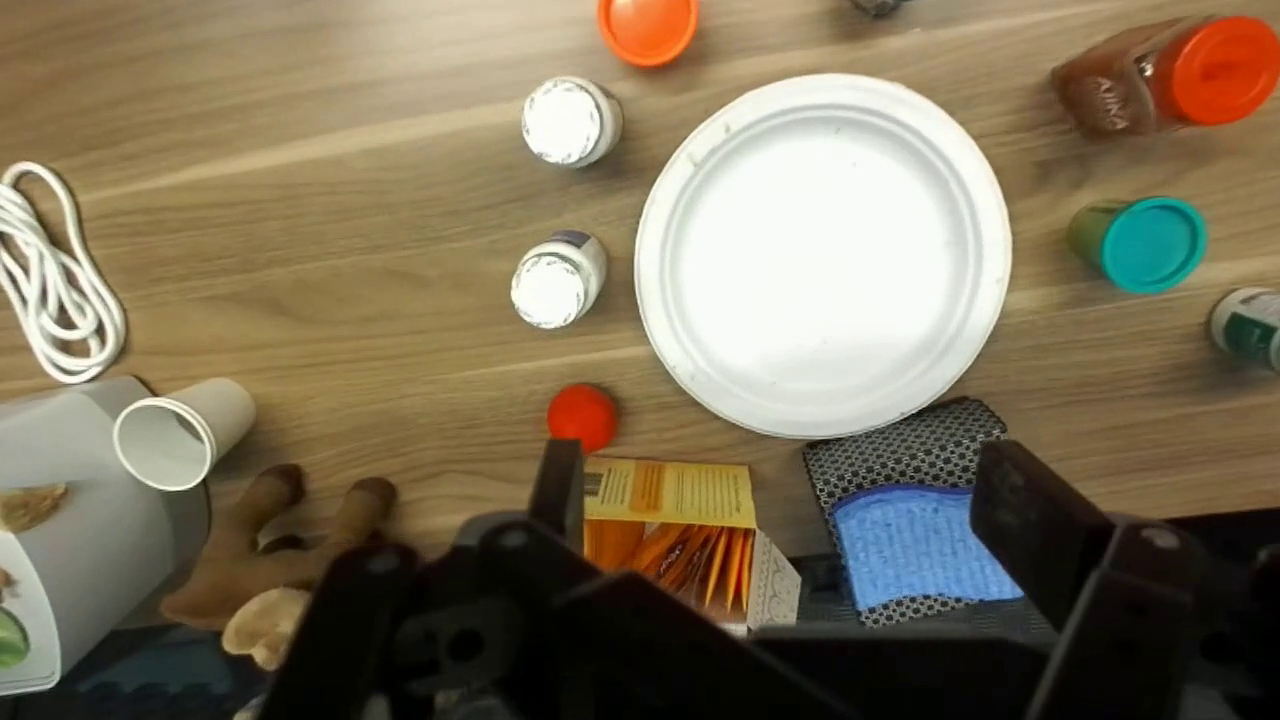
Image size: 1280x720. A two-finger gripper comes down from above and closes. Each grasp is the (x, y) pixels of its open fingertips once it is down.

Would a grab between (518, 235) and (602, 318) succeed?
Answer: Yes

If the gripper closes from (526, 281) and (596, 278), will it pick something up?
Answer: No

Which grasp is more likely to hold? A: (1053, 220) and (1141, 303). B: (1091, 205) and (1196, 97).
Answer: A

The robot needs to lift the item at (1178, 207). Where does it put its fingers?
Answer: [[1075, 286], [1178, 188]]

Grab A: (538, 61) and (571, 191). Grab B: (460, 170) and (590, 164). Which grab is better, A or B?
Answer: A

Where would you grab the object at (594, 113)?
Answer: [[574, 183], [575, 59]]

